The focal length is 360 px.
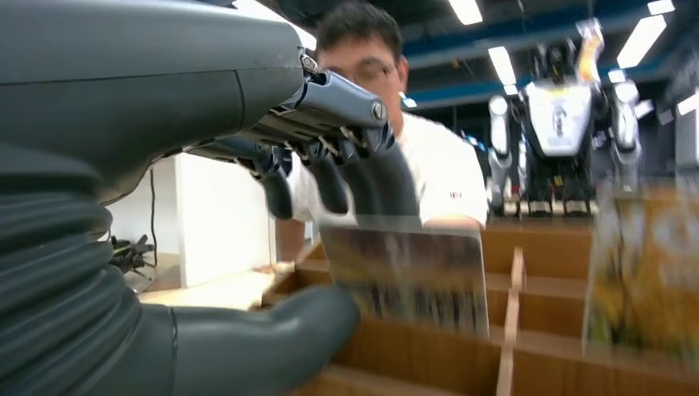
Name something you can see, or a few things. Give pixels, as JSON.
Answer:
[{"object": "card", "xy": [405, 278]}]

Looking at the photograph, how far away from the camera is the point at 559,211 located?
186.7cm
